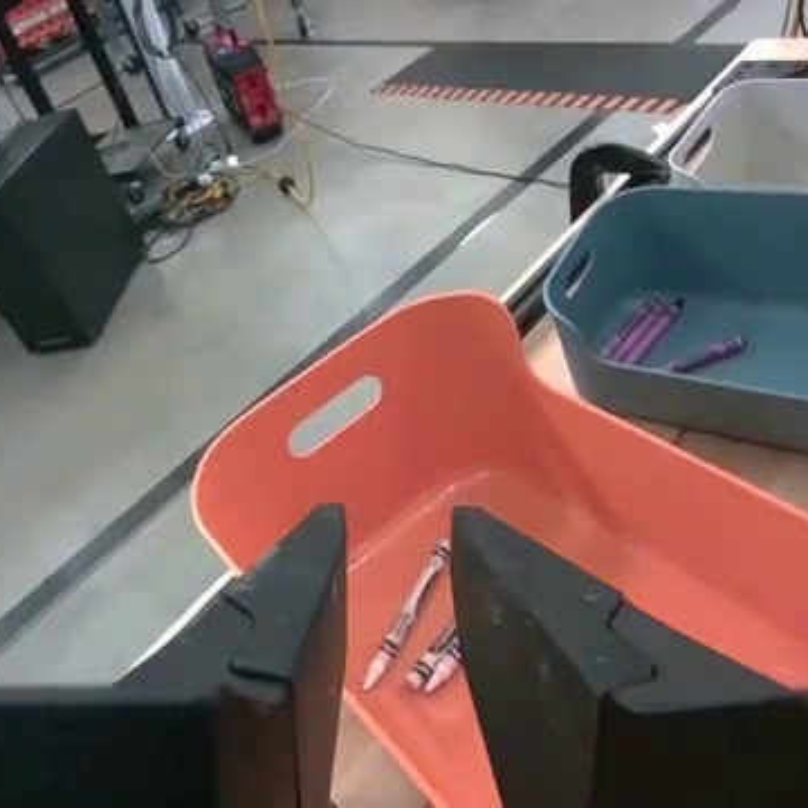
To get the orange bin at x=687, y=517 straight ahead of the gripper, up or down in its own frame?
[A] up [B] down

[B]

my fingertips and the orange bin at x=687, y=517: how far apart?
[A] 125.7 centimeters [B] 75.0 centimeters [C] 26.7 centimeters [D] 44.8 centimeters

[C]

